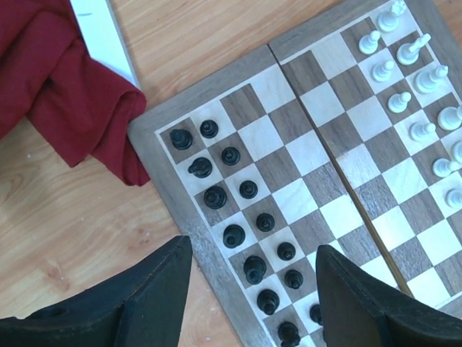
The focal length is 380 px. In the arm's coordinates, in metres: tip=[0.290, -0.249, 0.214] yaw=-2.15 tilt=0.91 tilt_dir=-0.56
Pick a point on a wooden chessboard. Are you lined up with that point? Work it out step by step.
Wooden chessboard: at (335, 163)
Going straight down, the gripper lands at: (258, 231)
Offset right in the image ~ 0.065 m
Offset up in the image ~ 0.060 m
Image right, in the arm's axes = (cos(yaw), sin(yaw)) = (cos(-2.15), sin(-2.15)) = (-0.547, -0.837)
Image up, in the arm's axes = (-sin(yaw), cos(yaw)) = (0.837, -0.547)
Move = offset right * image right + offset up * image up = 0.065 * (-0.547, -0.837) + 0.060 * (0.837, -0.547) = (0.015, -0.087) m
Target = tip + move = (0.290, -0.249) + (0.015, -0.087) = (0.305, -0.336) m
Distance to move = sqrt(0.015**2 + (-0.087)**2) = 0.088 m
Lined up (within 0.02 m)? 0.088 >= 0.02, so no
